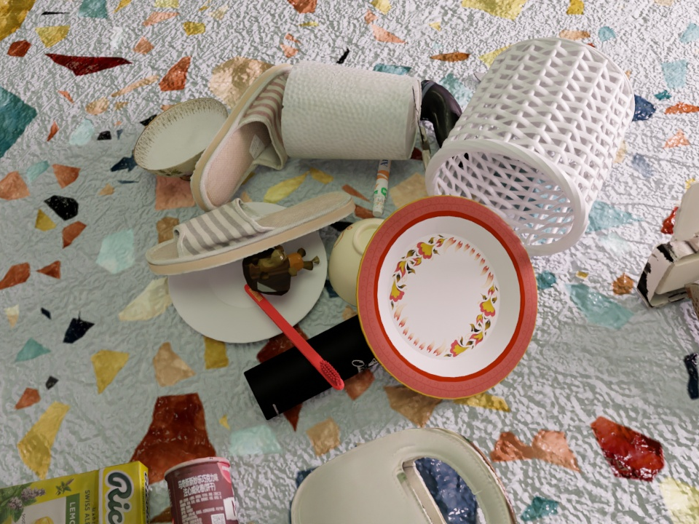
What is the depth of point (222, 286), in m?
0.86
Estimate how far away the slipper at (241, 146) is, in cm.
91.9
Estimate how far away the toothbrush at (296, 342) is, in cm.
76.6
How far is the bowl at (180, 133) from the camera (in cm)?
94.6
